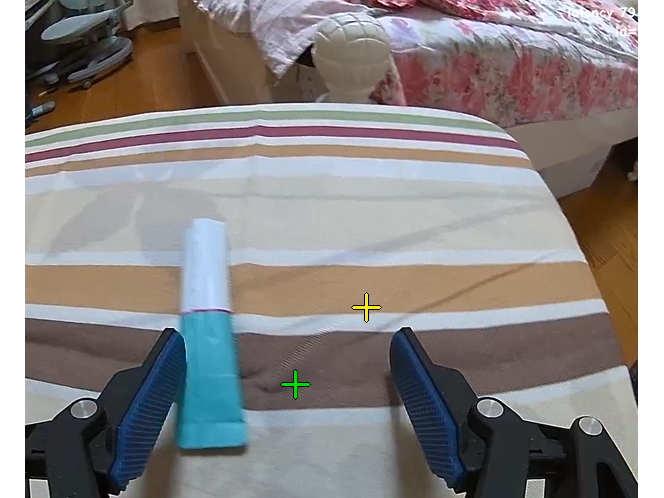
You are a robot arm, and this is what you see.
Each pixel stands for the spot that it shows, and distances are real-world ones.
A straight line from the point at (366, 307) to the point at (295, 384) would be 0.04 m long.
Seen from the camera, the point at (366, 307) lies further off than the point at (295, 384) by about 0.02 m.
